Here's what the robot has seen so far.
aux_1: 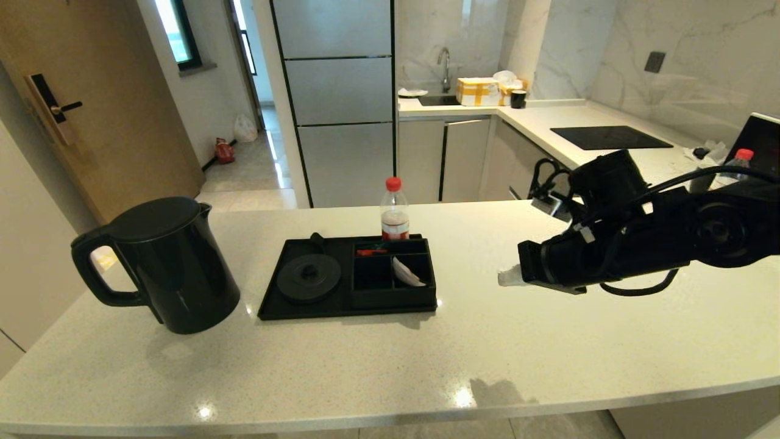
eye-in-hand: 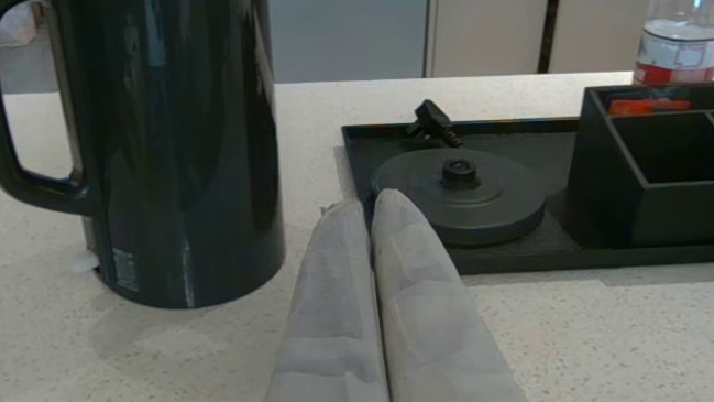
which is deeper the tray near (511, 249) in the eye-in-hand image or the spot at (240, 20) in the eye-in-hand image the tray near (511, 249) in the eye-in-hand image
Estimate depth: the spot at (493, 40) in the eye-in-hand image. 213.5cm
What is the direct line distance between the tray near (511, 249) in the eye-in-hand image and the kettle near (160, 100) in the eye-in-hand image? 28.3cm
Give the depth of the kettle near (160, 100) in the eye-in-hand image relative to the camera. 41.2cm
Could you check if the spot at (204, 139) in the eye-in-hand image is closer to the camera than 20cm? no
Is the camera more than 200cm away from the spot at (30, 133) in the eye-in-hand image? no
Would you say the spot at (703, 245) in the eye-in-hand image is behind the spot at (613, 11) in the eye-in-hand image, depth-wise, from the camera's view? no
